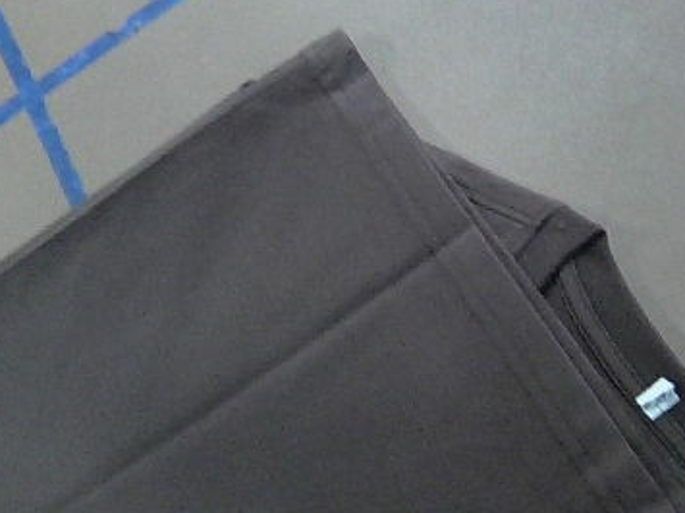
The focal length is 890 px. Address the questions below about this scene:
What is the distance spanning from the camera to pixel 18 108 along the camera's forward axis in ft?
1.462

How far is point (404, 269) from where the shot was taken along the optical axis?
34.5 cm

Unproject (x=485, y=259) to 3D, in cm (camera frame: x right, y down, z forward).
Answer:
(5.4, 0.1, 33.6)

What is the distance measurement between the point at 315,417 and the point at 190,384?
0.180 ft

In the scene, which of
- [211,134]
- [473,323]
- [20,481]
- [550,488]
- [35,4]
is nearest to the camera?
[550,488]

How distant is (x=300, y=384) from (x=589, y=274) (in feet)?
0.387

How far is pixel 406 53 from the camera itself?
38.6 centimetres

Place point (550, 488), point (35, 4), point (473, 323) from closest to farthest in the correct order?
point (550, 488), point (473, 323), point (35, 4)

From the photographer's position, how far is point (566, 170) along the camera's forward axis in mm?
347

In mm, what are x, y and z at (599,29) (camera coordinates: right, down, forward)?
(105, -93, 361)

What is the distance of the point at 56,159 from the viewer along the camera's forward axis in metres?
0.430

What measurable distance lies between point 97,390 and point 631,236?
0.221 meters

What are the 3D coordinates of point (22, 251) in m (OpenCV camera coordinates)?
(-0.141, -0.002, 0.414)

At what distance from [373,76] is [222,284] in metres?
0.108

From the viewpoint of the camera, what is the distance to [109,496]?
0.354 metres

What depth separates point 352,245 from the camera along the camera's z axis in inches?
13.94

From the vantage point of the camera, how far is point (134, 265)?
15.21 inches

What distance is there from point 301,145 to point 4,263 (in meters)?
0.145

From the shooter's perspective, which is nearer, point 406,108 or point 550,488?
point 550,488

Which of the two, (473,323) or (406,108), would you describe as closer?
(473,323)

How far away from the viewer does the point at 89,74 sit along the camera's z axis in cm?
43.8

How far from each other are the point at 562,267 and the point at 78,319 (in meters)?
0.202

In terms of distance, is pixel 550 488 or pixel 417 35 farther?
pixel 417 35
